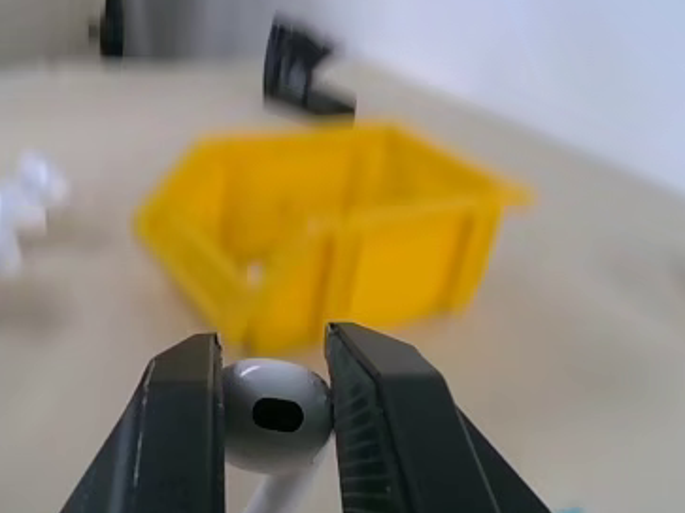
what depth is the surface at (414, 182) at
~0.481 metres
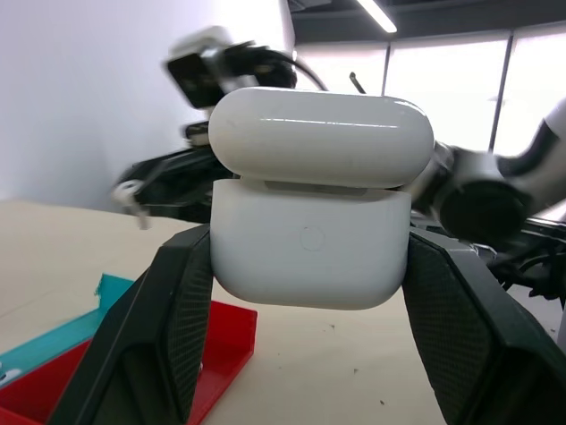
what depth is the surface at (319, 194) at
~0.085 metres
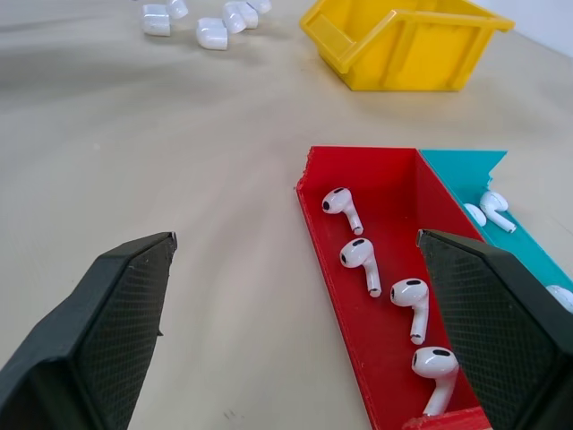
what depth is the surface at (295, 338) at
~0.164 metres
